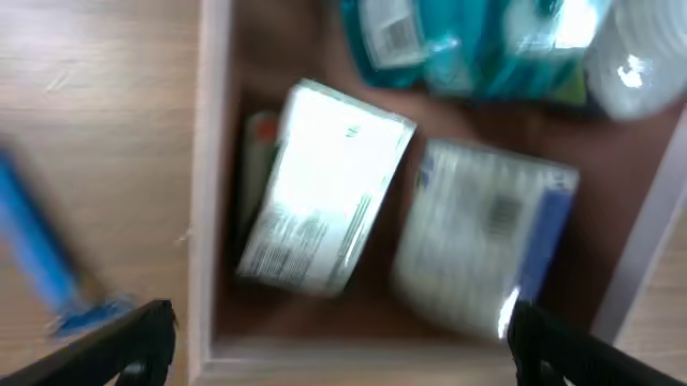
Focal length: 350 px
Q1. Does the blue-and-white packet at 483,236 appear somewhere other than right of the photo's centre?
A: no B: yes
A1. A

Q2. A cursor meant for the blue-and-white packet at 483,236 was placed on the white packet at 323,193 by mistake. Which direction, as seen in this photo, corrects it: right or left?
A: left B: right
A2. B

